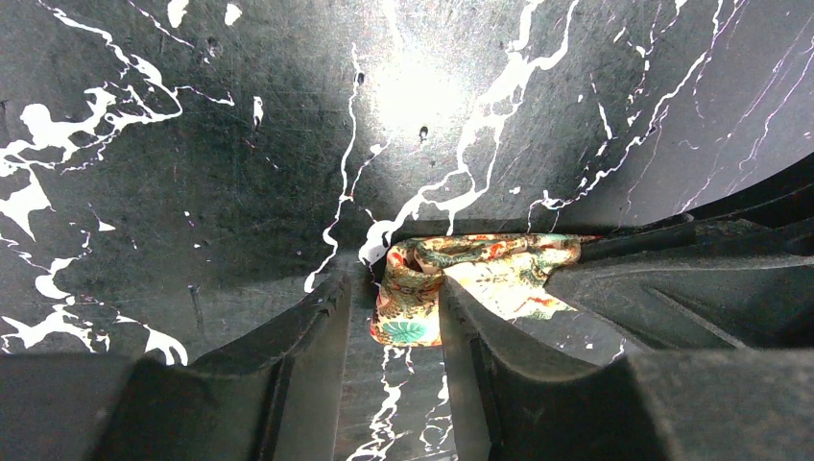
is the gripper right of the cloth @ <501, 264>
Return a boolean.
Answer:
false
